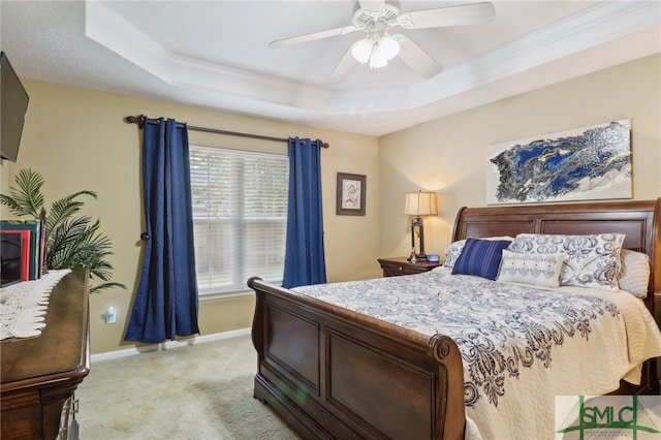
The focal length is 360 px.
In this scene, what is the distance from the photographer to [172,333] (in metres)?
3.45

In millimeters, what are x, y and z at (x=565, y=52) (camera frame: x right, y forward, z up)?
(1753, 2654, 1252)

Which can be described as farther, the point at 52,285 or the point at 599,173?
the point at 599,173

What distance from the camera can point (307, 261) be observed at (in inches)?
170

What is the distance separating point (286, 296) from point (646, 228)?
2581mm

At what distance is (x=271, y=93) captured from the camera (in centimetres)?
364

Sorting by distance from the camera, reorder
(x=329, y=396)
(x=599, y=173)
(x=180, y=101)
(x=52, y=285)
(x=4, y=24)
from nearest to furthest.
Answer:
1. (x=52, y=285)
2. (x=329, y=396)
3. (x=4, y=24)
4. (x=599, y=173)
5. (x=180, y=101)

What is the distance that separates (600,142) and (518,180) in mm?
699

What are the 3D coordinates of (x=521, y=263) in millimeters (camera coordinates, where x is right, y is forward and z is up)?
(1437, 2684, -331)

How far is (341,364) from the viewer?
5.96 feet

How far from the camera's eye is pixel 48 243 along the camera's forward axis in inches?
88.1

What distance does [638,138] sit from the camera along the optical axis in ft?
8.82

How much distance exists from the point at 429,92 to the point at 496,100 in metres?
0.68

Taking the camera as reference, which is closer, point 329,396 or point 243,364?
point 329,396

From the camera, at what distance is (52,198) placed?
3092mm

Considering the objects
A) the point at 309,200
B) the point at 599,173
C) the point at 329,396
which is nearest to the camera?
the point at 329,396

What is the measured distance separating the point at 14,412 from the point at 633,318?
2874 mm

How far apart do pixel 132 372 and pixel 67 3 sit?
8.83 ft

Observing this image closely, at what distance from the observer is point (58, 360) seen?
80 cm

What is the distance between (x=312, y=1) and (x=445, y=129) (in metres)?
2.35

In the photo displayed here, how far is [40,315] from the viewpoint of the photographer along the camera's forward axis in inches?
43.6

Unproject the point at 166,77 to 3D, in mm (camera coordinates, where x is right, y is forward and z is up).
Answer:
(-1413, 3072, 1226)

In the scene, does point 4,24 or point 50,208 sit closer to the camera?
point 4,24
